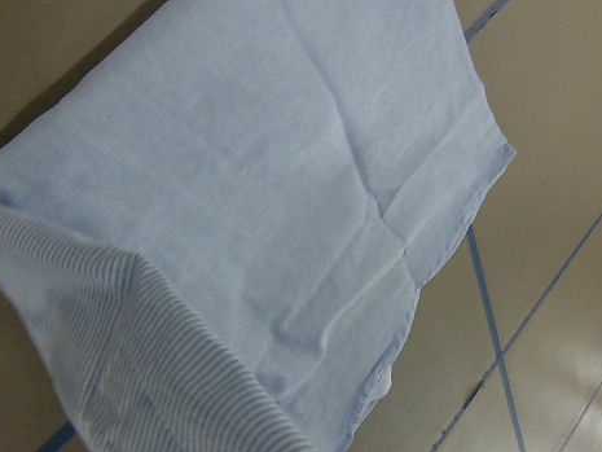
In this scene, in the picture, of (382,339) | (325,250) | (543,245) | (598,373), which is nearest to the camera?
(325,250)

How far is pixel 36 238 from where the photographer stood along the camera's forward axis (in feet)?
0.780

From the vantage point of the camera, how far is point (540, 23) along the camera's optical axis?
1.764 feet

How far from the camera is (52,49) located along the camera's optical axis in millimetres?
262

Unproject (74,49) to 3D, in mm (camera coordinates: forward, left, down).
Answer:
(268, 102, -79)

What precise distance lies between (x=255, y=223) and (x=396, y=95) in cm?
14.5

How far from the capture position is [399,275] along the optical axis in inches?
19.43

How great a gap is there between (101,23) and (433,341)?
433mm

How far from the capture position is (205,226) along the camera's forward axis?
332 millimetres

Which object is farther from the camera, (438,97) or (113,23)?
(438,97)

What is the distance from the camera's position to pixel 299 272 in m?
0.414

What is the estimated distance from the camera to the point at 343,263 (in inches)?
17.29

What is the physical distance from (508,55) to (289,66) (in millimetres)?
260

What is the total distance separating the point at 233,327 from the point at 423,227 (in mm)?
193

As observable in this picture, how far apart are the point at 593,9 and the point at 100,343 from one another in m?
0.586

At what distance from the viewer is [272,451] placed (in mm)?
169

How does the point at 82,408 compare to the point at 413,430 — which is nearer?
the point at 82,408

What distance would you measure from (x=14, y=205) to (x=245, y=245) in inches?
5.40

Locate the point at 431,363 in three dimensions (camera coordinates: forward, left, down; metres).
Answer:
(0.601, -0.129, 0.136)

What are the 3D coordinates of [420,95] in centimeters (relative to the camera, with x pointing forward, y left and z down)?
(44.0, -8.8, -9.6)

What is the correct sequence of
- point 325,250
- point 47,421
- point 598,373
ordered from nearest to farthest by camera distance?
point 47,421 → point 325,250 → point 598,373

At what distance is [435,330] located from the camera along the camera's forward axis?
0.584m

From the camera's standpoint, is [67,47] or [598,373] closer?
[67,47]
